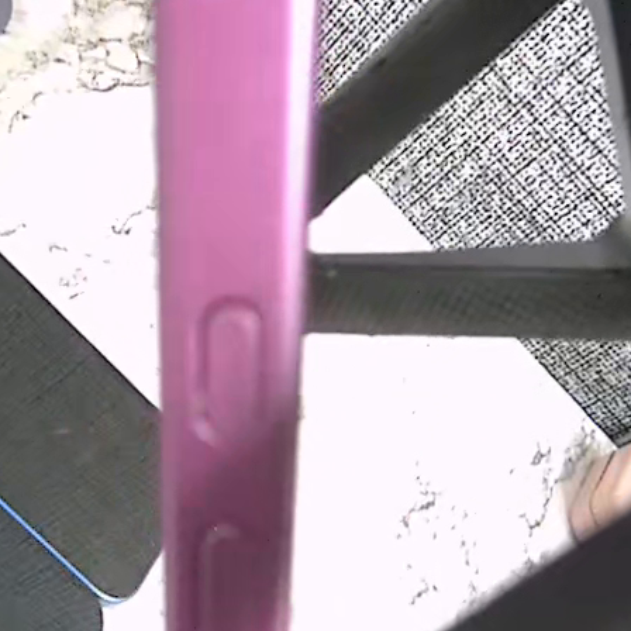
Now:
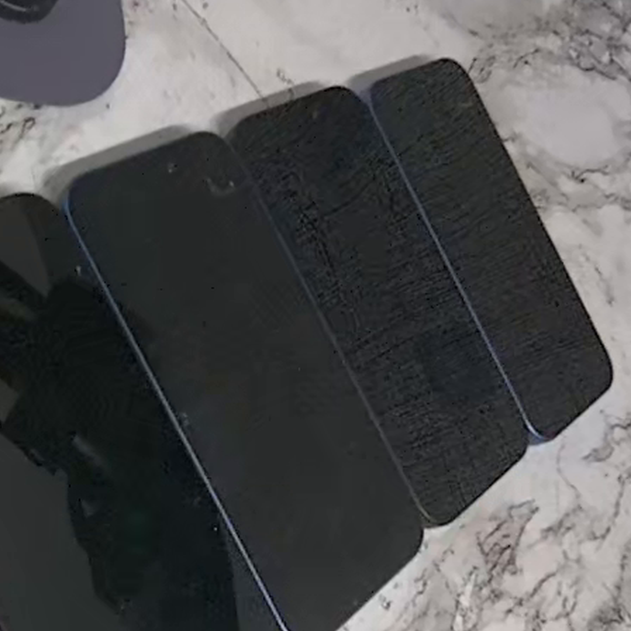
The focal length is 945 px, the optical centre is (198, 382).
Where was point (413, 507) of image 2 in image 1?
out of view
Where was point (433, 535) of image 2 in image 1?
out of view
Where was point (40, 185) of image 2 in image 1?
out of view
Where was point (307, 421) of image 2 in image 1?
out of view
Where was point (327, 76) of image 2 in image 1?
out of view
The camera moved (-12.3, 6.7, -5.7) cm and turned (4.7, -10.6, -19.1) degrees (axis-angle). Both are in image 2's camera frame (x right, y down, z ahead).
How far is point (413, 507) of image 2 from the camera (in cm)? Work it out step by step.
Match in image 1: out of view, so can't triangulate
Estimated depth ≈ 30.9 cm
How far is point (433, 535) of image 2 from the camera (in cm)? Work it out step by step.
Match in image 1: out of view, so can't triangulate
Estimated depth ≈ 32.2 cm
